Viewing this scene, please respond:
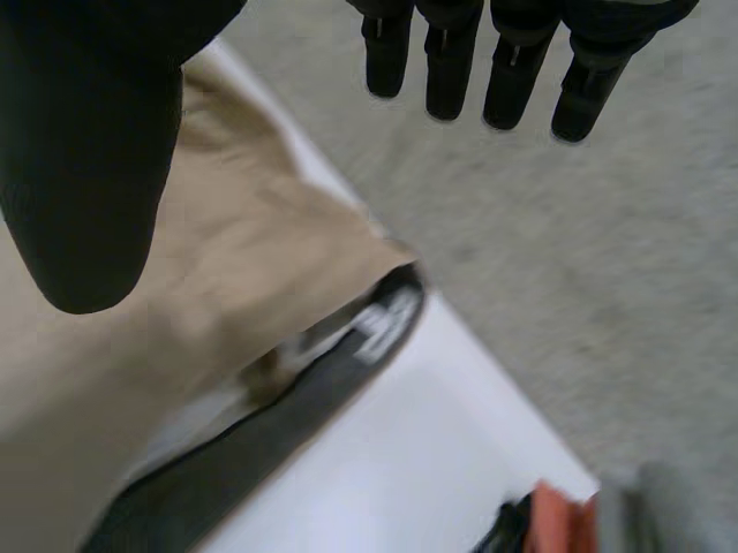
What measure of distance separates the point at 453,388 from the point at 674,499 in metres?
0.229

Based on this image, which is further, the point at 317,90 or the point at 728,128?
the point at 317,90

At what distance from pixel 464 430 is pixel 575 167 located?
14.00 inches

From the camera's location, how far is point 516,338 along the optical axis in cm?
63.5

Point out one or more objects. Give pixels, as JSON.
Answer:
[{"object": "waistband", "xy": [300, 415]}]

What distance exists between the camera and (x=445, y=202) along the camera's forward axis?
2.137ft

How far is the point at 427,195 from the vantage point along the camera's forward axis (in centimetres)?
66.1

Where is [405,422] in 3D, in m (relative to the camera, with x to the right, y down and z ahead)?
(0.035, 0.131, 0.397)

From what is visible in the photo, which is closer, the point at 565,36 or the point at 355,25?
the point at 565,36

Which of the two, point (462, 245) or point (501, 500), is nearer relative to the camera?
point (501, 500)

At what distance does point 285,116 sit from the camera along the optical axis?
743 mm

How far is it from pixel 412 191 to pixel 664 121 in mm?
321

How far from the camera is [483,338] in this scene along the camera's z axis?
65.5 centimetres

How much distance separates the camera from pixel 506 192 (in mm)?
613

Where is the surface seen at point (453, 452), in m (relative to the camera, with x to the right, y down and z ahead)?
(0.082, 0.166, 0.417)

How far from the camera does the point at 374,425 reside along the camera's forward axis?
14.29 inches

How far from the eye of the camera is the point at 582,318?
0.594 metres

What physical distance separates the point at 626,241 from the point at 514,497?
335mm
